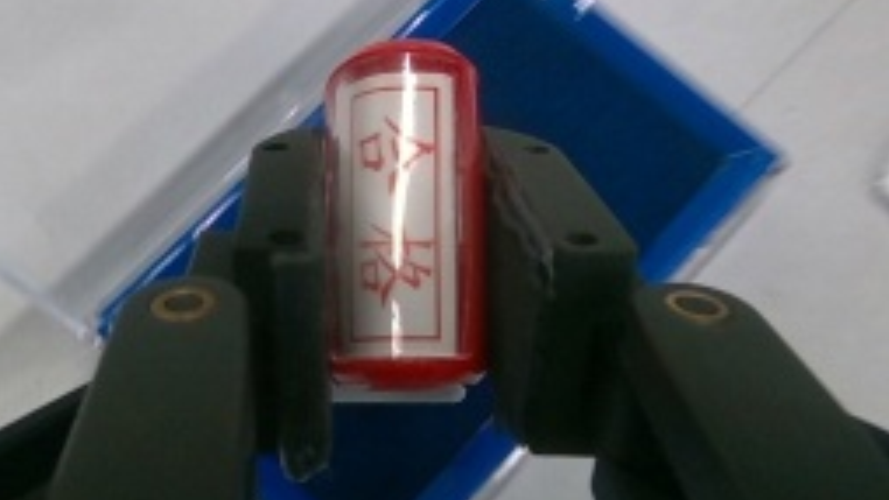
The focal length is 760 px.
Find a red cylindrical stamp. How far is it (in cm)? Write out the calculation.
Location: (404, 187)
Edges: (402, 43), (407, 389)
Apparent span = √((407 − 402)² + (389 − 43)²) = 346 px
Physical span ≈ 4.7 cm
Depth = focal length × physical span / apparent span = 760 × 4.7 / 346 = 10.3 cm
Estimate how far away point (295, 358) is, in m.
0.086
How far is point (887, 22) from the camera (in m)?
0.189
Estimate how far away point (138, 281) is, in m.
0.163
